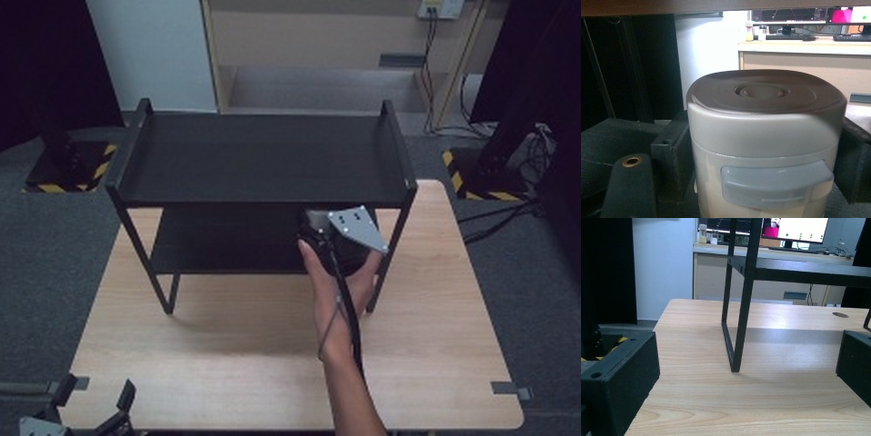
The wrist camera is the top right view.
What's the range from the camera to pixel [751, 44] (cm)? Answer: 143.3
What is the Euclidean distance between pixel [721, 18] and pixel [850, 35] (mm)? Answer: 996
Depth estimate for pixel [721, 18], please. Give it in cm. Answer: 143.8
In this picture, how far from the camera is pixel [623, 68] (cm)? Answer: 149.2
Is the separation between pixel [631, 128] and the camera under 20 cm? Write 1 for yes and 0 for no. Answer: 0
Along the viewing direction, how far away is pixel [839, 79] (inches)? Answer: 51.1
